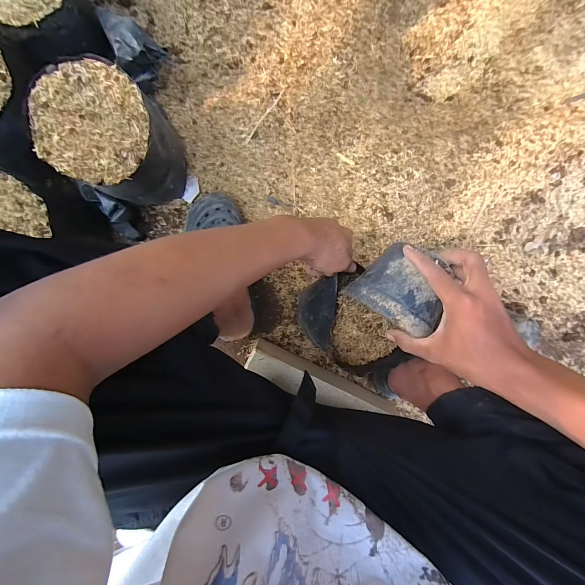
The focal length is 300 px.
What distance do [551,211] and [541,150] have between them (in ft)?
0.51

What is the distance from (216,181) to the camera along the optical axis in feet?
1.87

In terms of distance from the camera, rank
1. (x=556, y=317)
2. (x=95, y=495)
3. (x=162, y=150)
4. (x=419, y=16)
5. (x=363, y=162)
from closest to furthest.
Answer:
(x=95, y=495) → (x=162, y=150) → (x=363, y=162) → (x=419, y=16) → (x=556, y=317)

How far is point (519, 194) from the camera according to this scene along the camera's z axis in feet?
1.71

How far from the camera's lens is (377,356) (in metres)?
0.50

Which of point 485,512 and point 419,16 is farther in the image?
point 419,16

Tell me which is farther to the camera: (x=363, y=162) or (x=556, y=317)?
(x=556, y=317)

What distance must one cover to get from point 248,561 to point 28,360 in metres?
0.17

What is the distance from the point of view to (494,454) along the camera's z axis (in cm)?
33.9

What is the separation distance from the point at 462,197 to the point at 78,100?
590 mm

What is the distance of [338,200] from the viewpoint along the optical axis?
549mm

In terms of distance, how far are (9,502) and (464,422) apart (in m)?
0.49

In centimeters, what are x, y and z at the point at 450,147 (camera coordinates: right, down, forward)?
(26.6, -24.4, 50.1)

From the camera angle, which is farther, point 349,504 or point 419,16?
point 419,16

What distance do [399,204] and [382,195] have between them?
35mm

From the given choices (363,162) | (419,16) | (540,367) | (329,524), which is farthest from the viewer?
(419,16)

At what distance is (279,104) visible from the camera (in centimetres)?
56.3

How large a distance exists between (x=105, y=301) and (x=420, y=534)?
35.8cm

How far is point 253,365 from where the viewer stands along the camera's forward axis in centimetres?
49.9

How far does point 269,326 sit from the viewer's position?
60.5 centimetres

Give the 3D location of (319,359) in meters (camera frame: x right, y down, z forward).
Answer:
(0.055, 0.137, 0.606)

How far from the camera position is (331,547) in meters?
0.23

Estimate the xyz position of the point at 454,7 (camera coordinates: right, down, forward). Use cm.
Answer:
(33.0, -58.0, 60.7)
